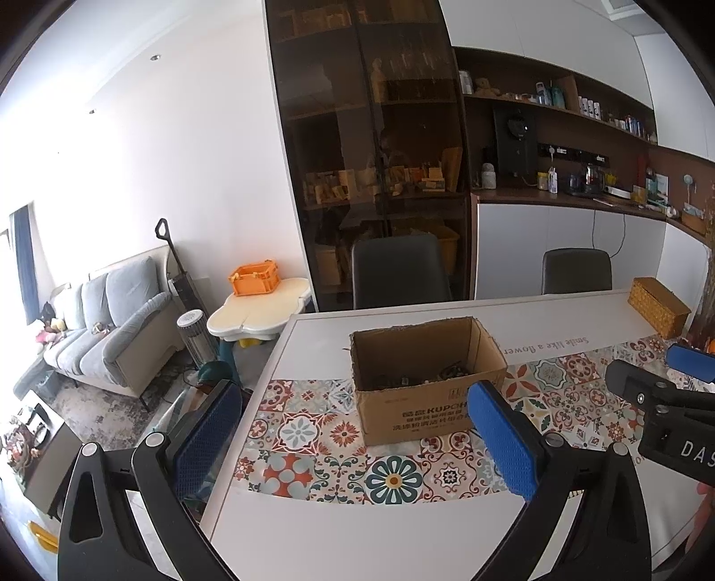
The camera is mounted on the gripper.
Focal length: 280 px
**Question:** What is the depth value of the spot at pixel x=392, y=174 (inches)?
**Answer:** Depth: 51.9 in.

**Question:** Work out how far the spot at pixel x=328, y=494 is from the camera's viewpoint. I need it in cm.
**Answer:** That's 36.7 cm.

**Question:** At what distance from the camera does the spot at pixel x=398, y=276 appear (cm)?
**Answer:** It's about 109.9 cm away.

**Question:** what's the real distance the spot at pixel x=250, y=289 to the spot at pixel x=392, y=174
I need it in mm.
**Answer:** Best guess: 1086 mm.

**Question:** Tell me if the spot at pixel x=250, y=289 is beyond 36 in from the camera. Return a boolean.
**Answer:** true

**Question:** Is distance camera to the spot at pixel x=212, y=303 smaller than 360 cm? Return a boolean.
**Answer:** true

